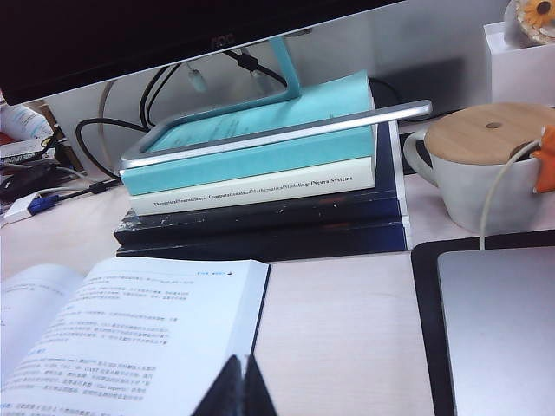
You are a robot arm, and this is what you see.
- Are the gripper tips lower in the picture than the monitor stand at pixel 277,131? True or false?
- True.
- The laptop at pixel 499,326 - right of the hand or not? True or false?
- true
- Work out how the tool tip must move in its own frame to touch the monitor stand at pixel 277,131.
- Move the gripper 0.002 m to the left, 0.055 m down and 0.300 m forward.
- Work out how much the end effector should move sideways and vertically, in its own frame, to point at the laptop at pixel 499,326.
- The sideways and vertical offset from the gripper's axis to the laptop at pixel 499,326 is 0.132 m to the right and 0.096 m down.
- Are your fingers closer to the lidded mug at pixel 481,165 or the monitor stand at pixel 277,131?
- Closer one's the lidded mug.
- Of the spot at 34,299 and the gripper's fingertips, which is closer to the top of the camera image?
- The spot at 34,299 is closer to the top edge than the gripper's fingertips.
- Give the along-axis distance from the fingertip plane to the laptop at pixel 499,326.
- Roughly 0.099 m ahead of the tips.
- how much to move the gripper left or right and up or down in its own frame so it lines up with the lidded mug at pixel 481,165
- The alignment correction needed for the lidded mug at pixel 481,165 in the tool frame is 0.150 m to the right and 0.044 m down.
